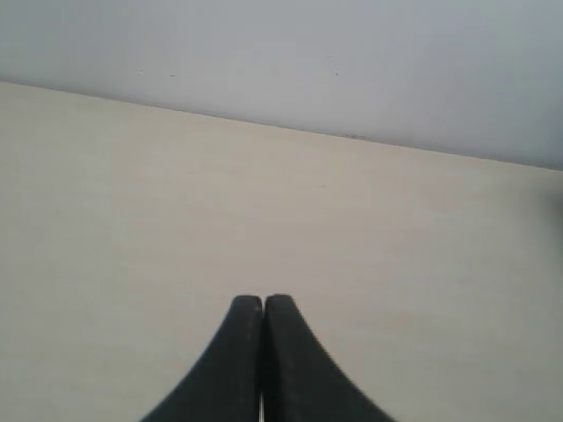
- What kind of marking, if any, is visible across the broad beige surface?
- Faint, subtle streaks
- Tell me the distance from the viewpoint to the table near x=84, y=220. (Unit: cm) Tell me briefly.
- Maybe 42.8 cm.
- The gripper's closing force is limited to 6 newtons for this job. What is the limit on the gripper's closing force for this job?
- 6 newtons
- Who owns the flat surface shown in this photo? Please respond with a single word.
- Unknown
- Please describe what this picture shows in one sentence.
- The picture shows a bare, pale beige surface meeting a light grey background, with a dark gripper at the bottom edge and a dark shadowy area at the right edge.
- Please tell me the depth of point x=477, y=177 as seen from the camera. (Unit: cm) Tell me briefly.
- Approximately 63.0 cm.
